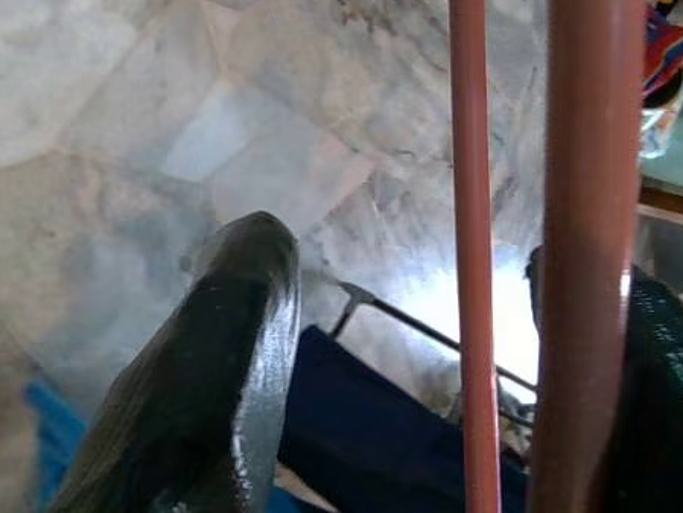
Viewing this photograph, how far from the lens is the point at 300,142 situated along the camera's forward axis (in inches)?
39.88

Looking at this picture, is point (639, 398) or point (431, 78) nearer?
point (639, 398)

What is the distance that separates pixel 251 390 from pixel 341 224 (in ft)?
3.599

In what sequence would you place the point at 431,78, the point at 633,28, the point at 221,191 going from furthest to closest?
the point at 431,78 > the point at 221,191 > the point at 633,28

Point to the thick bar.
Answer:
(583, 183)

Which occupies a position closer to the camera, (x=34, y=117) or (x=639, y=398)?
(x=639, y=398)

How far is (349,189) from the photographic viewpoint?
45.06 inches

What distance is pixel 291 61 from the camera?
3.088 feet

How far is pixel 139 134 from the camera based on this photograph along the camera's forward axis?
2.640 feet

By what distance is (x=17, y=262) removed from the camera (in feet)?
2.452

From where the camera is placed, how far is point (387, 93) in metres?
1.132

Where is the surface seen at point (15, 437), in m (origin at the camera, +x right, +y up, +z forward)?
(-0.426, -0.236, 0.825)

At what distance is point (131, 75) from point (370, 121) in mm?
473

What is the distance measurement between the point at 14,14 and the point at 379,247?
30.88 inches

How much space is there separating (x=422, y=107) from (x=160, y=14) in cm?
60.0

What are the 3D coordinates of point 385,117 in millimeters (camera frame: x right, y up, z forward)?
(83, 262, 1155)

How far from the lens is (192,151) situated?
0.870 m

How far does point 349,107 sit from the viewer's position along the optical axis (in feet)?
3.516
